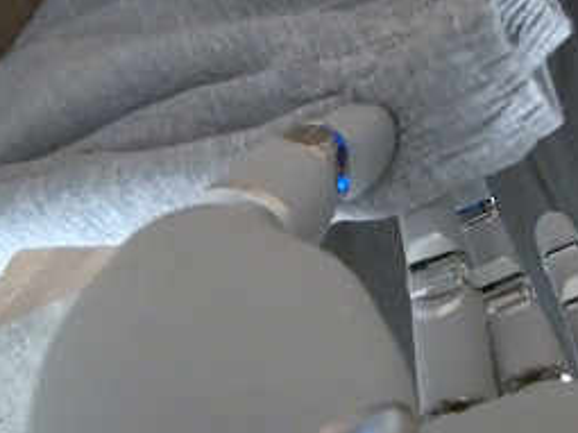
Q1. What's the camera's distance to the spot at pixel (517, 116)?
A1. 12.4 cm

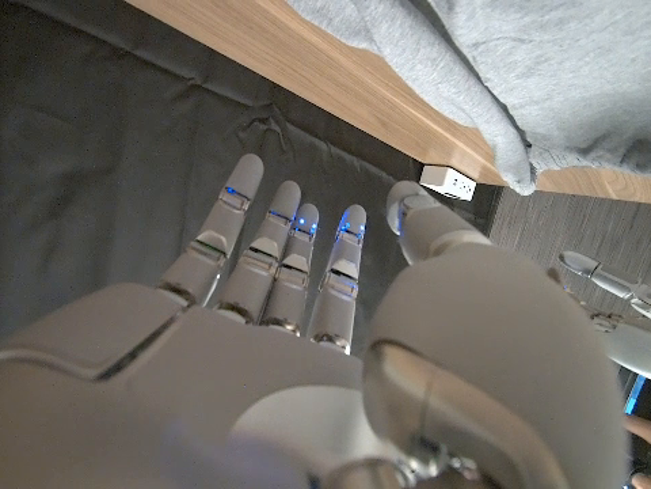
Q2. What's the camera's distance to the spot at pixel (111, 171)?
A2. 37.2 cm

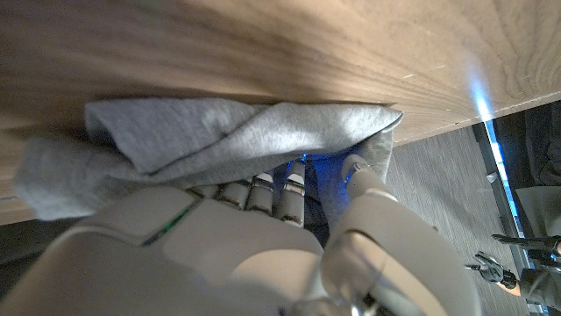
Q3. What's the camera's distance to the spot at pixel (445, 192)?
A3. 155.0 cm

